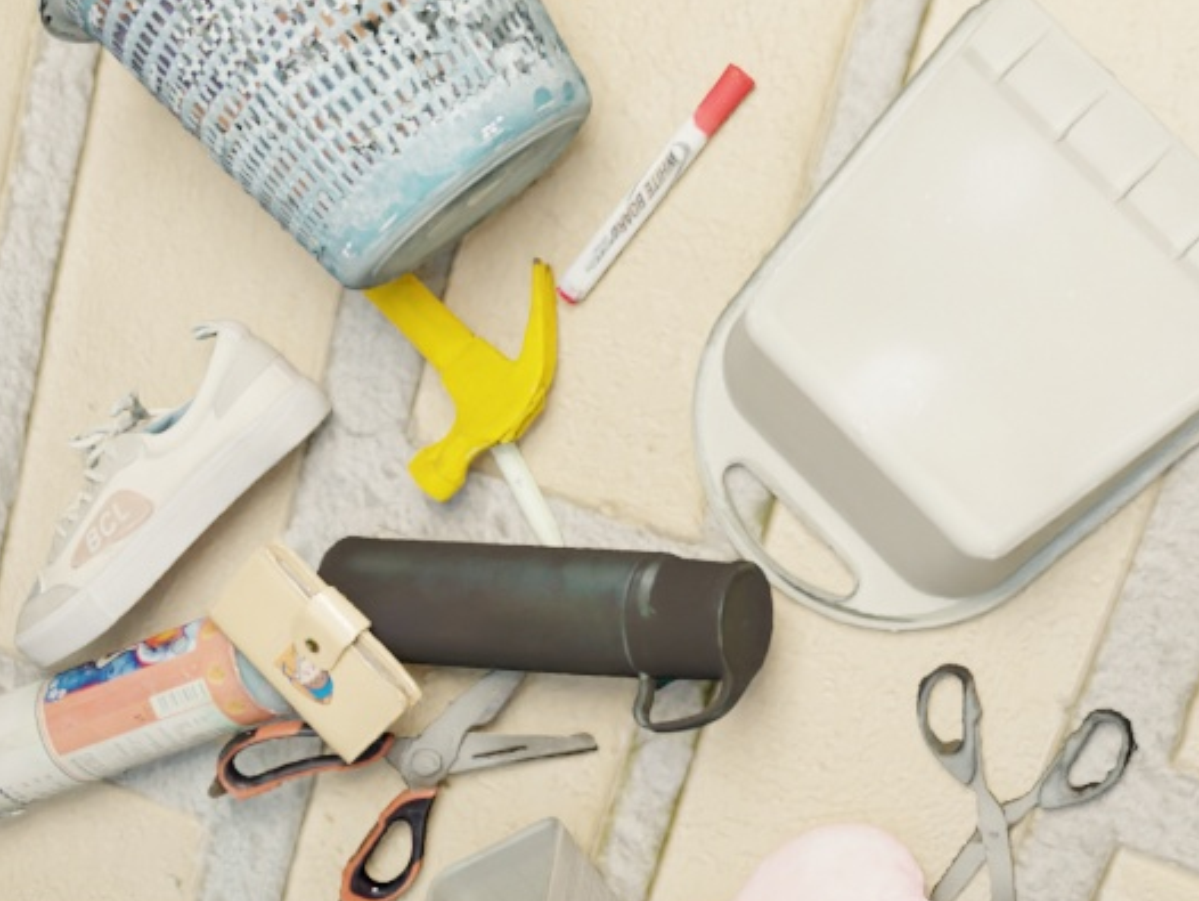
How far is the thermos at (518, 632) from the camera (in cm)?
107.0
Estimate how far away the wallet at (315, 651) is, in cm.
110.4
